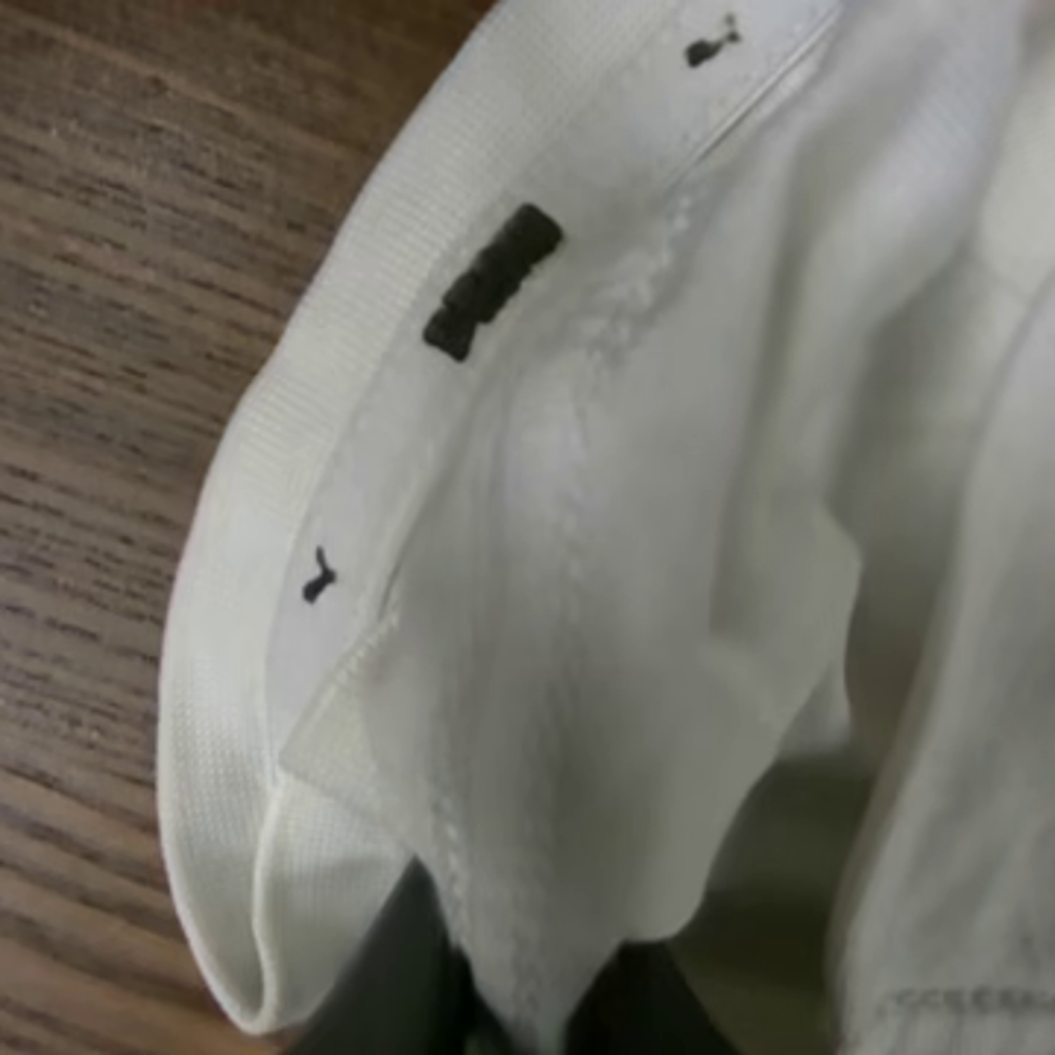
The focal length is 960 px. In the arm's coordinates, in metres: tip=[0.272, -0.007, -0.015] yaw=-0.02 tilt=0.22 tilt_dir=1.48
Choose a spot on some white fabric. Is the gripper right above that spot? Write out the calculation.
White fabric: pixel (994, 341)
Where the gripper would land: (513, 866)
Gap right in the picture: about 0.044 m
Gap up in the picture: about 0.052 m
Picture right, in the arm's axes = (cos(yaw), sin(yaw)) = (cos(-0.02), sin(-0.02)) = (1.000, -0.020)
Picture up, in the arm's axes = (-sin(yaw), cos(yaw)) = (0.020, 1.000)
Move = gap right * picture right + gap up * picture up = 0.044 * (1.000, -0.020) + 0.052 * (0.020, 1.000) = (0.045, 0.051) m
New position = tip + move = (0.272, -0.007) + (0.045, 0.051) = (0.317, 0.044) m
Distance to move = sqrt(0.045^2 + 0.051^2) = 0.068 m
Lined up (within 0.02 m)? 0.068 >= 0.02, so no
